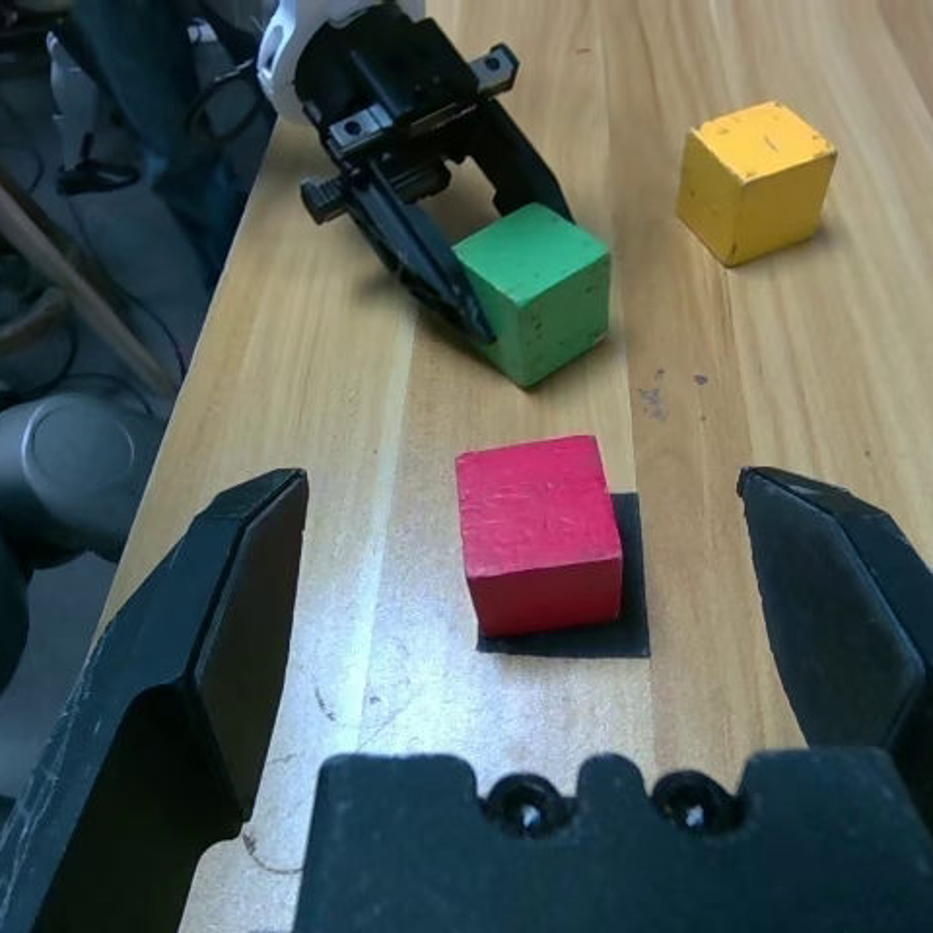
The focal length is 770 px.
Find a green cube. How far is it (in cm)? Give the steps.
Position in the image: (539, 271)
Edges: (498, 222), (578, 355)
Span in the image = √((578 − 498)² + (355 − 222)²) = 155 px
Actual span ≈ 5.3 cm
Distance from the camera = focal length × actual span ÷ span in the image = 770 × 5.3 ÷ 155 = 26.3 cm
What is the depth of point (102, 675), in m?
0.08
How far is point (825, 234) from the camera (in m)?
0.29
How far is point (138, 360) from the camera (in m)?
1.31
